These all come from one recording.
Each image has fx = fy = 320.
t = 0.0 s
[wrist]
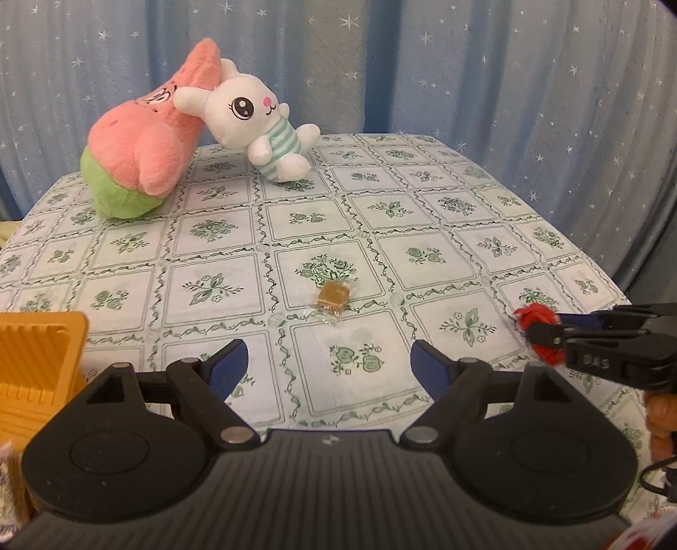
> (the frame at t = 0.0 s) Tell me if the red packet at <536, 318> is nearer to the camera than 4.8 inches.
no
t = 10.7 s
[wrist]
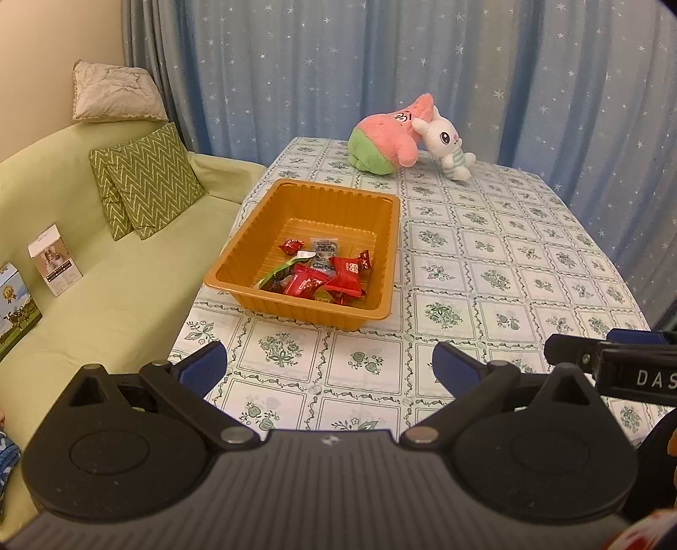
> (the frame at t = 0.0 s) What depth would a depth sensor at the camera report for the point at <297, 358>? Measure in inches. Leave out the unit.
9
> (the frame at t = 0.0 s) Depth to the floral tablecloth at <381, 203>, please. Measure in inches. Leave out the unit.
15
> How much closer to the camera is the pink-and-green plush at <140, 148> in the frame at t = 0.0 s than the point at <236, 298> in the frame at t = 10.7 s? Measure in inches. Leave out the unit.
5
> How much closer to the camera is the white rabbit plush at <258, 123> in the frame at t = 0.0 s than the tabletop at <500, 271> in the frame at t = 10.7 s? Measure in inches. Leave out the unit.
6
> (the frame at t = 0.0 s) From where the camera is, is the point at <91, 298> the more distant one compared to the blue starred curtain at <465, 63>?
no
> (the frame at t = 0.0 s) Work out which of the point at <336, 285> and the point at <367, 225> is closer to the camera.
point at <336, 285>
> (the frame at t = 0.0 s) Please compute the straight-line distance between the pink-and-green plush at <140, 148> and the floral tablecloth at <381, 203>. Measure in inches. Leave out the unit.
11
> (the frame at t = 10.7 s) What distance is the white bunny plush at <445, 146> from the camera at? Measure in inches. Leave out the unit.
26
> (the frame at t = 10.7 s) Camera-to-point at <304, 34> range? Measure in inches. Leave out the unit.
34
